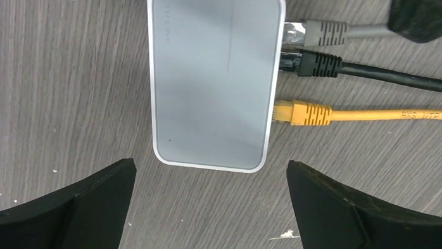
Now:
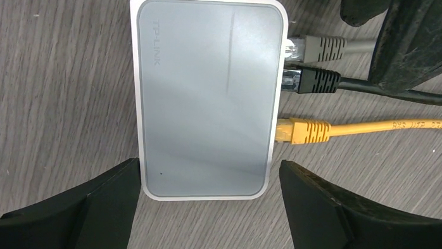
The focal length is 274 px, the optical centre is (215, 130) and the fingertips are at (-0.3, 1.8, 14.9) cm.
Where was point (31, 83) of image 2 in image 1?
[70, 56]
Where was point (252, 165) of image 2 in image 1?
[252, 141]
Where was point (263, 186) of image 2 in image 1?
[261, 160]
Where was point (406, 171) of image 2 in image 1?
[424, 153]
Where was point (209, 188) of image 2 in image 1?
[214, 158]
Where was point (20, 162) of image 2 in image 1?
[63, 122]
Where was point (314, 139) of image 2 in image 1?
[314, 122]
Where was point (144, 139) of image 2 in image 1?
[155, 110]
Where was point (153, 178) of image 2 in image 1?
[163, 144]
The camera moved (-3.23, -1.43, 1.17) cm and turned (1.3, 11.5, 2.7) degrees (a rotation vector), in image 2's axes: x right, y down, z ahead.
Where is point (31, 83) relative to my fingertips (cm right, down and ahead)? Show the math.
Same point in image 1: (70, 56)
Lens distortion: small
Without the rotation = (70, 56) rotated by (-1.3, -11.5, -2.7) degrees = (-13, 62)
Disparity in x = -13 - 31 = -44 px
Pixels from centre = -13 - 215 = -228 px
Depth = (focal length * move right - pixels from centre * move ahead) / disparity = (274 * (-3.23) - (-228) * 1.17) / (-44) = (-885.02 - (-266.76)) / (-44) = -618.26 / (-44) = 14.1 cm
Right of the camera = (x - centre x) * depth / focal length = (31 - 215) * 14.1 / 274 = -9.5 cm
Down from the camera = (y - centre y) * depth / focal length = (83 - 130) * 14.1 / 274 = -2.4 cm
Offset = (right, down, depth) - fingertips = (-9.5, -2.4, 14.1) - (-0.3, 1.8, 14.9) = (-9.2, -4.2, -0.8) cm
Between the fingers? no
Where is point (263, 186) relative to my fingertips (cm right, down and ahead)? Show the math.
Same point in image 1: (261, 160)
Lens distortion: small
Without the rotation = (261, 160) rotated by (-1.3, -11.5, -2.7) degrees = (207, 165)
Disparity in x = 207 - 263 = -56 px
Pixels from centre = 207 - 215 = -8 px
Depth = (focal length * move right - pixels from centre * move ahead) / disparity = (274 * (-3.23) - (-8) * 1.17) / (-56) = (-885.02 - (-9.36)) / (-56) = -875.66 / (-56) = 15.6 cm
Right of the camera = (x - centre x) * depth / focal length = (263 - 215) * 15.6 / 274 = 2.7 cm
Down from the camera = (y - centre y) * depth / focal length = (186 - 130) * 15.6 / 274 = 3.2 cm
Offset = (right, down, depth) - fingertips = (2.7, 3.2, 15.6) - (-0.3, 1.8, 14.9) = (3.0, 1.4, 0.7) cm
Between the fingers? maybe
